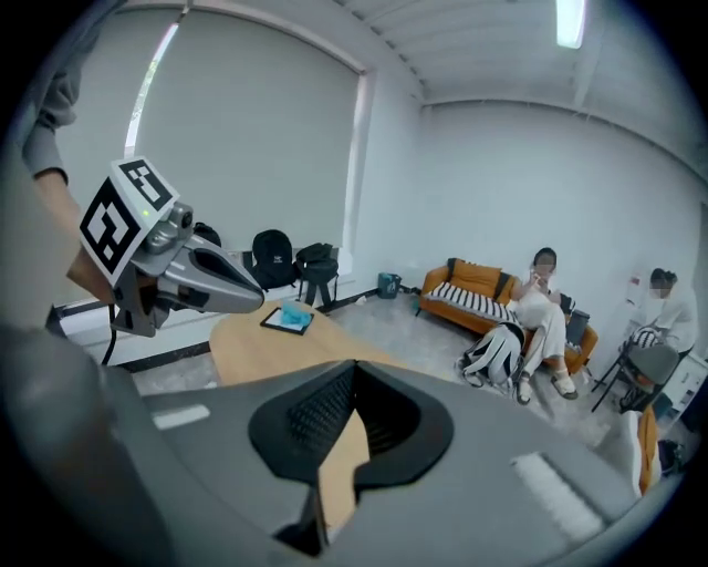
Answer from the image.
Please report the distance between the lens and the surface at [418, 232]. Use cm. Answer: 223.2 cm
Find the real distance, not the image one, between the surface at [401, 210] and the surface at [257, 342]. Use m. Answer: 2.059 m
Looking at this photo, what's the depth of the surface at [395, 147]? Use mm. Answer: 1594 mm
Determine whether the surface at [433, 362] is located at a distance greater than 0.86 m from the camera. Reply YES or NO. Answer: YES
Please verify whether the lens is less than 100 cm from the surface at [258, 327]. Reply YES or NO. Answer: YES
